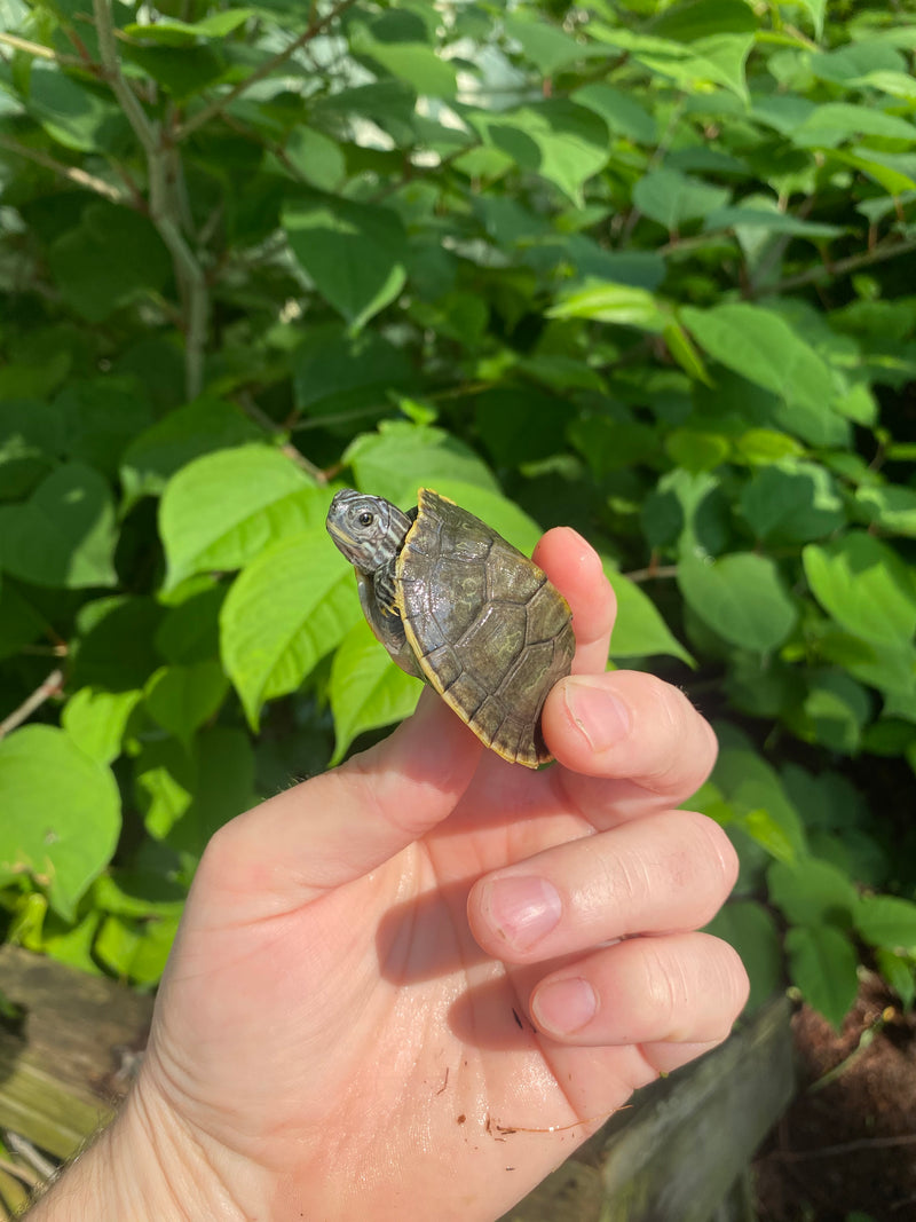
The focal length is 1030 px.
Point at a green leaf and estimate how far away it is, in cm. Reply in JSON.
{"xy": [286, 616], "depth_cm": 36.0}
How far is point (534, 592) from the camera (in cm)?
34.3
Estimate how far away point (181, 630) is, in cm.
43.3
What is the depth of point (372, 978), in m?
0.383
